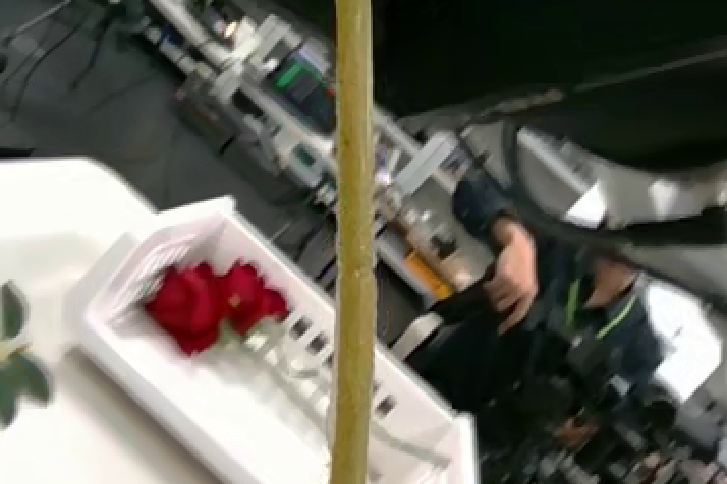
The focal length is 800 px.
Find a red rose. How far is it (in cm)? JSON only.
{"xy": [192, 310], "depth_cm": 75.5}
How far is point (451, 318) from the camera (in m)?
1.99
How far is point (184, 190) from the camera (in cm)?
389.9
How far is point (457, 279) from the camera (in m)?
3.00
